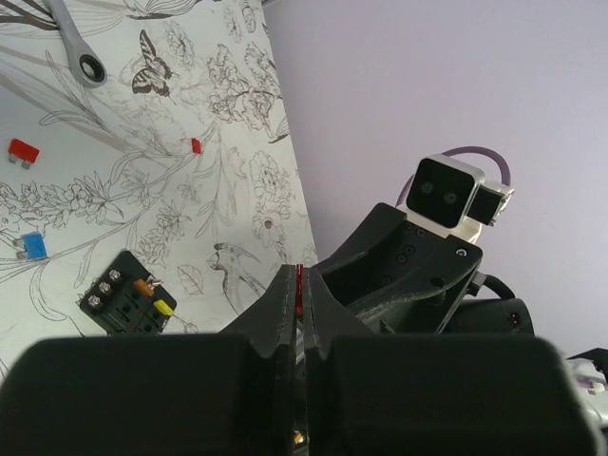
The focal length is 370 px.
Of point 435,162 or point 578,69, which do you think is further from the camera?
point 578,69

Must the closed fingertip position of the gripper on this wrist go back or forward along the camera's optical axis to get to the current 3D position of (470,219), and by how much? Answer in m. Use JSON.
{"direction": "forward", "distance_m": 0.107}

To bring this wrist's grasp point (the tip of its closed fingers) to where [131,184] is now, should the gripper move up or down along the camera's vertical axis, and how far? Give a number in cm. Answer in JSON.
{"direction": "up", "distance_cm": 6.4}

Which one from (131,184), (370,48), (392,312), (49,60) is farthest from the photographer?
(370,48)

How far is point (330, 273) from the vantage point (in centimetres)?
18.2

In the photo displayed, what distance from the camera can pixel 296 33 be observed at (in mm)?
755

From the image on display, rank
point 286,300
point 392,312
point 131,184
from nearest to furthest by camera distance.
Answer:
point 286,300 < point 392,312 < point 131,184

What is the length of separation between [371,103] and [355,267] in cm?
59.4

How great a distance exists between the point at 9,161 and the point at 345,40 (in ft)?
2.051

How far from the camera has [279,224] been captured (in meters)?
0.657

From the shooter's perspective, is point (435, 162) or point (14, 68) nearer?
point (435, 162)

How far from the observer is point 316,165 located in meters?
0.782

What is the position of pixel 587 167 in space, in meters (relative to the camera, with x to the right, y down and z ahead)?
(0.482, -0.105, 0.626)

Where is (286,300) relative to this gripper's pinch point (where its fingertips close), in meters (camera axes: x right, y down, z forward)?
(0.001, 0.002, -0.045)

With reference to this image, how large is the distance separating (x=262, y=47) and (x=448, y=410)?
79.4 centimetres

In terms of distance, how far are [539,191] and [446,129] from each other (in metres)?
0.197

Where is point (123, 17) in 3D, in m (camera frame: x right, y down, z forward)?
(-0.204, -0.238, 0.414)

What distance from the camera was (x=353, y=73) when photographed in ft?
2.392

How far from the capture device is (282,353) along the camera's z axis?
66 millimetres

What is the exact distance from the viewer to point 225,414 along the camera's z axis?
3.3 centimetres

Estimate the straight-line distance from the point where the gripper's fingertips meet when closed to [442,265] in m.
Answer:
0.104

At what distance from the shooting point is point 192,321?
42.7cm

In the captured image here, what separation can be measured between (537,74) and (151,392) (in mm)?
771

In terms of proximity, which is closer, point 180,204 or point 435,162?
point 435,162

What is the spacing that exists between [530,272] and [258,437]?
0.762 metres

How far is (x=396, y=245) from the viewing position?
0.244m

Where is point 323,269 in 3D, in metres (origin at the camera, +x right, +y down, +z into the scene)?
(0.009, 0.019, 0.179)
